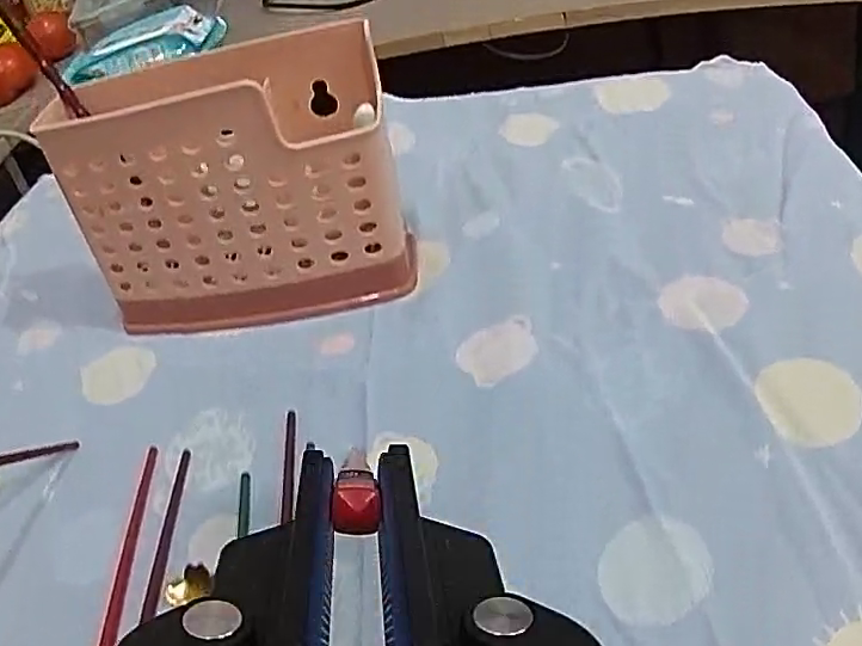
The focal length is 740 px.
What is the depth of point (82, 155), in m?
0.370
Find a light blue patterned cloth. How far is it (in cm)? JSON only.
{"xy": [675, 358], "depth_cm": 33.1}
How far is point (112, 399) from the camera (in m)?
0.403
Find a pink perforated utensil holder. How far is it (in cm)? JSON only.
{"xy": [231, 192], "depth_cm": 37.8}
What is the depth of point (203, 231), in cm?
39.4
